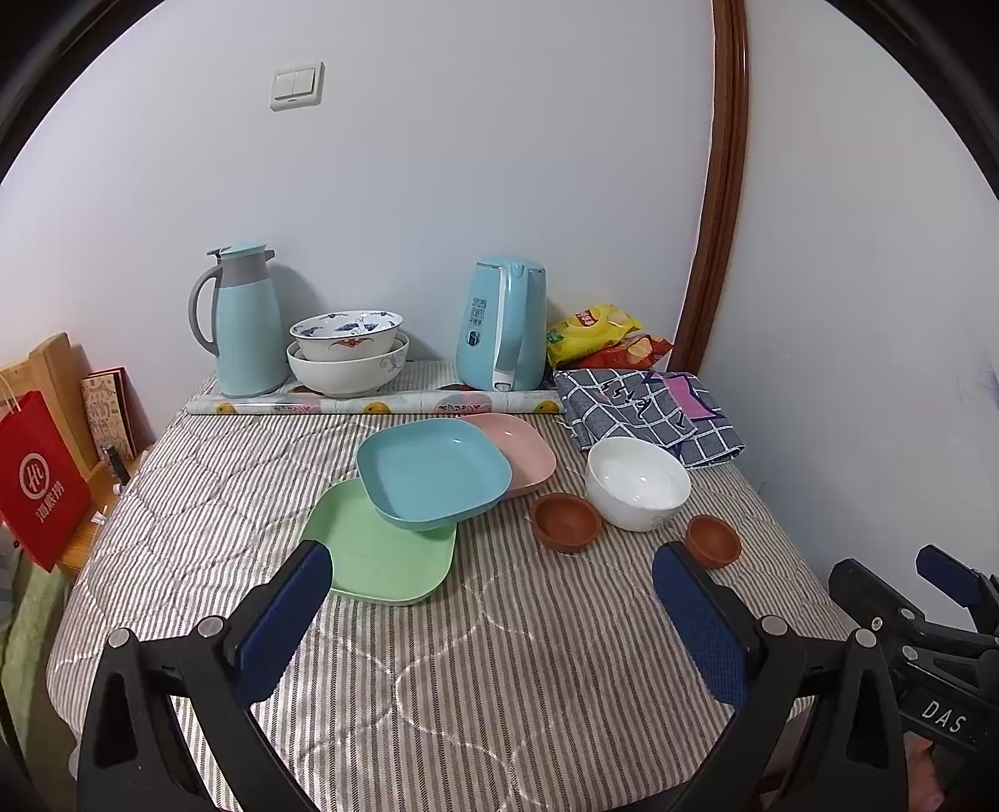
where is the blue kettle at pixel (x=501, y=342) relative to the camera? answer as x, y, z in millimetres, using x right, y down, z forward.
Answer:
(11, -121, 500)
